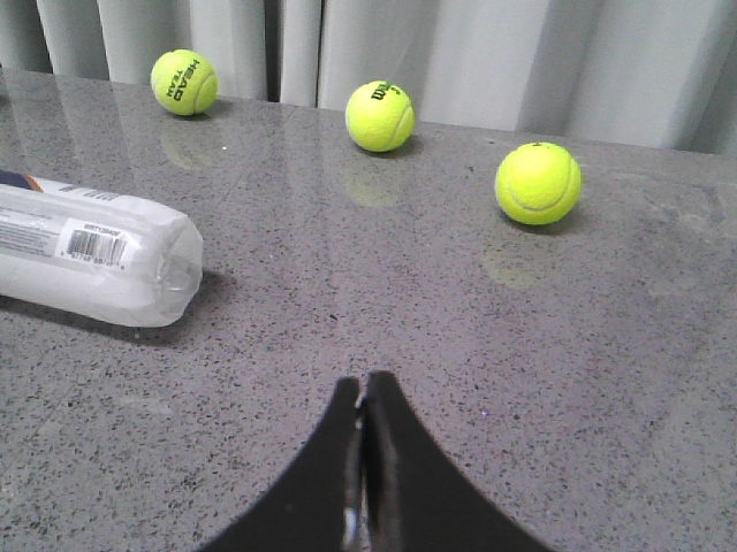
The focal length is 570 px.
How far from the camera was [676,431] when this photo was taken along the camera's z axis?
0.31 meters

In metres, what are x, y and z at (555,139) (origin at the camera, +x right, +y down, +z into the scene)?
(0.216, -0.140, 0.646)

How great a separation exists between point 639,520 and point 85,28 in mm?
754

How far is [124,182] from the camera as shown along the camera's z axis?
0.49 meters

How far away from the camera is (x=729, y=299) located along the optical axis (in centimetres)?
41.0

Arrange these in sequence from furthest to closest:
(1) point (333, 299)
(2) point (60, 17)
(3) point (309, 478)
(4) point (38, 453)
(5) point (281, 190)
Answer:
(2) point (60, 17), (5) point (281, 190), (1) point (333, 299), (4) point (38, 453), (3) point (309, 478)

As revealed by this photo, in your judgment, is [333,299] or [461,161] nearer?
[333,299]

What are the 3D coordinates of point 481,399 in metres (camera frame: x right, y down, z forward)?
(0.065, 0.076, 0.316)

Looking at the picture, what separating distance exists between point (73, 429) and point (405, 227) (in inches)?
10.88

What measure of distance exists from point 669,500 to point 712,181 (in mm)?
414

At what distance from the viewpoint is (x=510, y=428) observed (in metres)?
0.30

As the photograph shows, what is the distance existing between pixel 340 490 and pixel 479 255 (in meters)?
0.37

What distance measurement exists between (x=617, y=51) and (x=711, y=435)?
451 millimetres

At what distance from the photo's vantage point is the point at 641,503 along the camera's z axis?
0.27 metres

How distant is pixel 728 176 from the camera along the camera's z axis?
0.59 m

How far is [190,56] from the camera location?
588 millimetres

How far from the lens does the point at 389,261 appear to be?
419 millimetres

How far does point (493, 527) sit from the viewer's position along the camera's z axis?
0.214 feet

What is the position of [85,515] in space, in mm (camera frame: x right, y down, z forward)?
(-121, 110, 248)

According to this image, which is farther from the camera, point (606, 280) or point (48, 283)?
point (606, 280)

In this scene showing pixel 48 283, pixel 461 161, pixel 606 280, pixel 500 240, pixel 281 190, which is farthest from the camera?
pixel 461 161

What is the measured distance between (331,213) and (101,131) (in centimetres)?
27.1

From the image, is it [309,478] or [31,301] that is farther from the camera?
[31,301]
